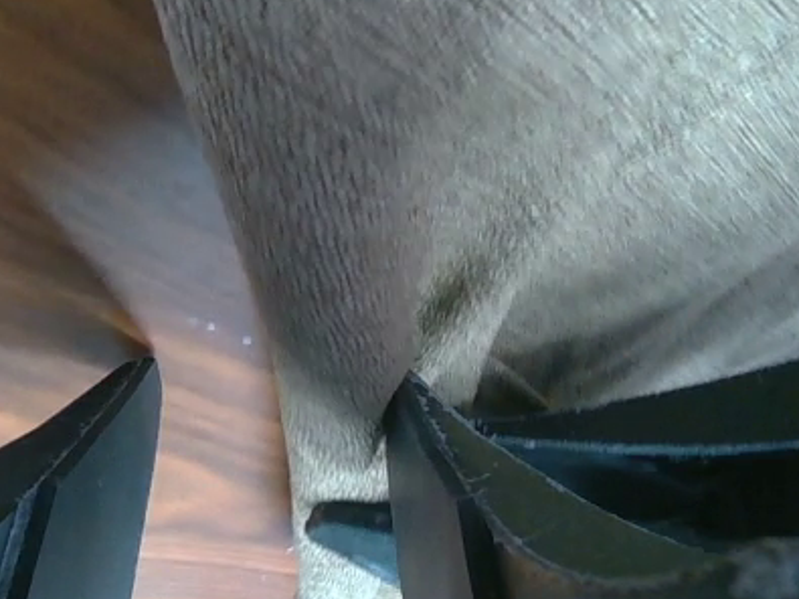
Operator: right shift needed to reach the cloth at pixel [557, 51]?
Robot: yes
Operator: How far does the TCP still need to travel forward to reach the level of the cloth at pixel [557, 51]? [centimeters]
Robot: The cloth at pixel [557, 51] is 1.2 centimeters ahead.
